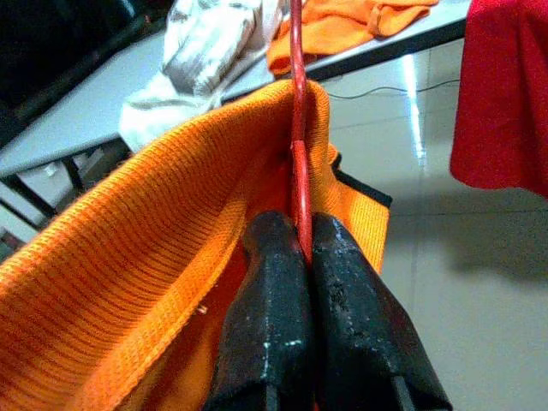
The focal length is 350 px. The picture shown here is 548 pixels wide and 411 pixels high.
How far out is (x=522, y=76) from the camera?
34.5cm

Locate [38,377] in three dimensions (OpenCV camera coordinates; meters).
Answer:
(-0.047, 0.036, 0.068)

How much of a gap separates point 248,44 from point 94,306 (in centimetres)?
48.0

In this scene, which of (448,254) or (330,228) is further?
(448,254)

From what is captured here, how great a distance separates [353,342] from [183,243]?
0.05 meters

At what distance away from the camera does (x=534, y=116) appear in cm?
36.6

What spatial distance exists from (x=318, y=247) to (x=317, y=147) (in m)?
0.05

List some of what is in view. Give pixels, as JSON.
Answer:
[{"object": "thin red hanger", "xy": [296, 128]}]

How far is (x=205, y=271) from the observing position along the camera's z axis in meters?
0.09

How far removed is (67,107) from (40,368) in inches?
41.40

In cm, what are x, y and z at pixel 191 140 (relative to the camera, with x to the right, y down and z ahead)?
(-1.9, -1.4, 8.2)

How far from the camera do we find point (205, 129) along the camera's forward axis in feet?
0.27

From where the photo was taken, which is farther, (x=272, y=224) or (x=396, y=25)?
(x=396, y=25)

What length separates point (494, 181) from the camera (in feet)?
1.48

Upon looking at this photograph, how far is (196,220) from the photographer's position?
0.309 feet

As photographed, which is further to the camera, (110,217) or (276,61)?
(276,61)

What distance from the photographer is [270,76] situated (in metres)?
0.44

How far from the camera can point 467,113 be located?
39.7 centimetres
